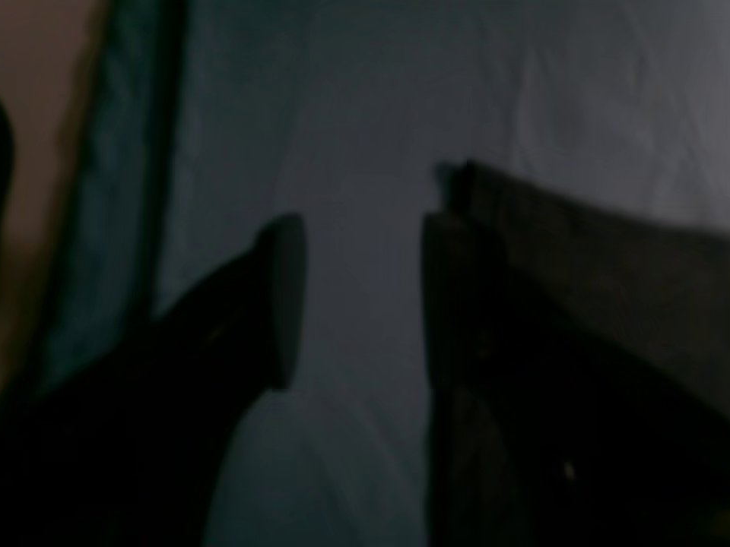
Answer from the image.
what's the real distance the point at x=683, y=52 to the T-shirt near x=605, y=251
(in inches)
6.5 in.
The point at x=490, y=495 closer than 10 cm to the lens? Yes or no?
No.
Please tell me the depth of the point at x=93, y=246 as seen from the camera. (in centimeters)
13.0 cm.
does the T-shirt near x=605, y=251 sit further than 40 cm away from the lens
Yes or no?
No.
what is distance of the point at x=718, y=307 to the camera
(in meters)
0.317 m.
